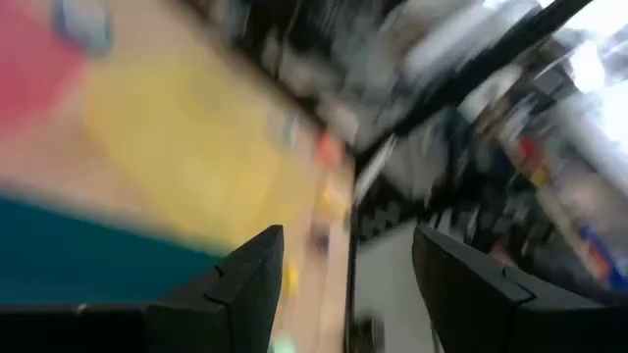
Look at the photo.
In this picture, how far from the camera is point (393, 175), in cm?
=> About 85.5 cm
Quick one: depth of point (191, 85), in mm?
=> About 500 mm
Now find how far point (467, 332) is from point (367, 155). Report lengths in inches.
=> About 27.7 in
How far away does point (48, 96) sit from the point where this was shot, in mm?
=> About 328 mm
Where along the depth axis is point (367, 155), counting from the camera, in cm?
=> About 76.6 cm
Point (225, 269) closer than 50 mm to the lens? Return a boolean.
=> False
